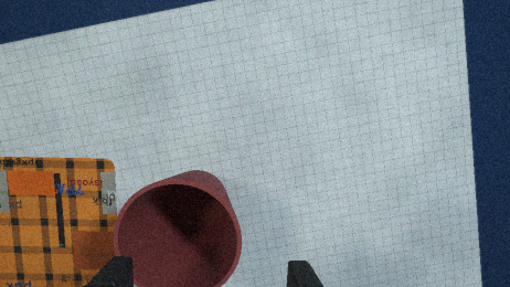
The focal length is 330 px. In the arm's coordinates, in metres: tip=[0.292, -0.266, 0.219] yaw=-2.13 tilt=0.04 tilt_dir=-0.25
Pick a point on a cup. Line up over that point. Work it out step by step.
Cup: at (180, 236)
Spot straight below the gripper: (221, 208)
Gap right in the picture ≈ -0.034 m
Gap up in the picture ≈ -0.019 m
Picture right, in the arm's axes = (cos(yaw), sin(yaw)) = (cos(-2.13), sin(-2.13)) = (-0.531, -0.848)
Picture up, in the arm's axes = (-sin(yaw), cos(yaw)) = (0.848, -0.531)
Move = gap right × picture right + gap up × picture up = -0.034 × (-0.531, -0.848) + (-0.019) × (0.848, -0.531) = (0.002, 0.039) m
New position = tip + move = (0.292, -0.266) + (0.002, 0.039) = (0.294, -0.227) m
Distance to move = √(0.002² + 0.039²) = 0.039 m
Lined up before the move (within 0.02 m)? 0.039 ≥ 0.02, so no
